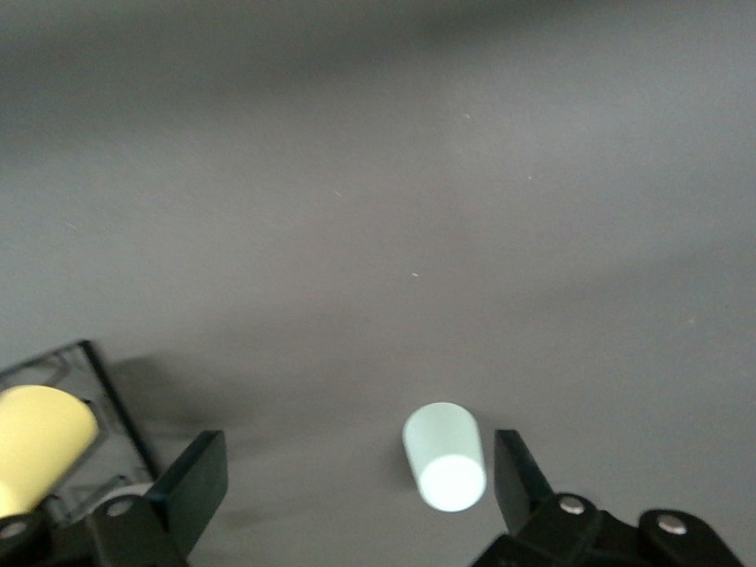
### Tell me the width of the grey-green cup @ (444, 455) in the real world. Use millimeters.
70 mm

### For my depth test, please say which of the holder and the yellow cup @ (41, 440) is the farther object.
the holder

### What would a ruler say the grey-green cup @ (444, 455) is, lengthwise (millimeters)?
105 mm

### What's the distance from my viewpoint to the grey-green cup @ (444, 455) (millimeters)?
391 mm

